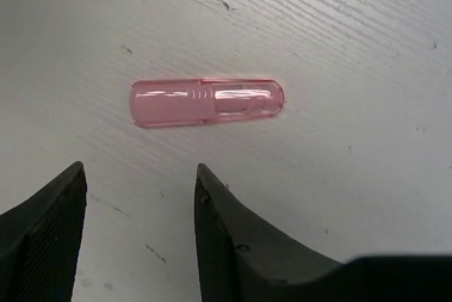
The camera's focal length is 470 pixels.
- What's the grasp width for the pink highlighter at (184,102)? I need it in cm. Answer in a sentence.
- Measured across, the pink highlighter at (184,102) comes to 2.5 cm.
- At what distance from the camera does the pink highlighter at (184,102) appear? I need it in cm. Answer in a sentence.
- In this image, the depth of the pink highlighter at (184,102) is roughly 26.2 cm.
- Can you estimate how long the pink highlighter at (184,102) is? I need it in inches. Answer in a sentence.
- A ruler laid along the pink highlighter at (184,102) would read about 3.4 in.
